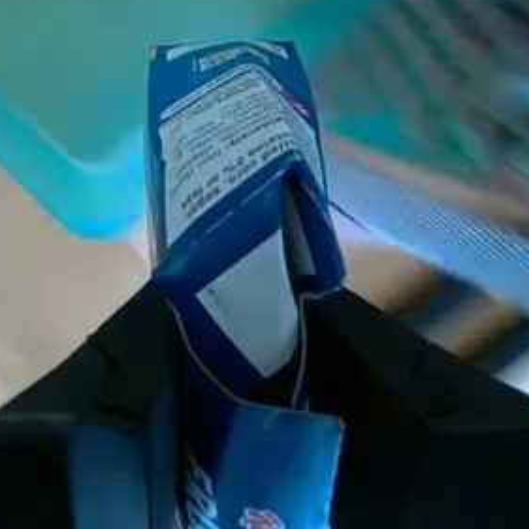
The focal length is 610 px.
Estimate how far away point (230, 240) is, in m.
0.083
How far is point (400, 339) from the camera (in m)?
0.075
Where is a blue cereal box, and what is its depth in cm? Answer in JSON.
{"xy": [249, 258], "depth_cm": 8.2}
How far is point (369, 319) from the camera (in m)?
0.081
